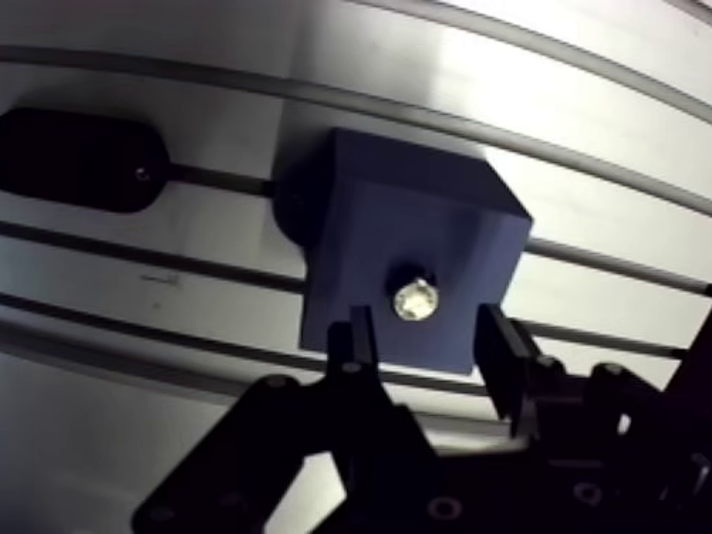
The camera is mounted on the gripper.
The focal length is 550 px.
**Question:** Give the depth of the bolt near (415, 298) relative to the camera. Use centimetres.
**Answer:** ~19.9cm

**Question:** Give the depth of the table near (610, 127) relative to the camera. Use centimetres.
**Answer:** ~24.7cm

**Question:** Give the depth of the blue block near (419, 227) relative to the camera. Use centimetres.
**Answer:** ~19.4cm

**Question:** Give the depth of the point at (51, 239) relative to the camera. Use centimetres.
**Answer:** ~26.9cm

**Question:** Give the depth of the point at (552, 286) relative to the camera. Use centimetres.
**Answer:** ~29.0cm

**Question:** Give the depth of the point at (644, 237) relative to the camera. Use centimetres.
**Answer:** ~27.7cm

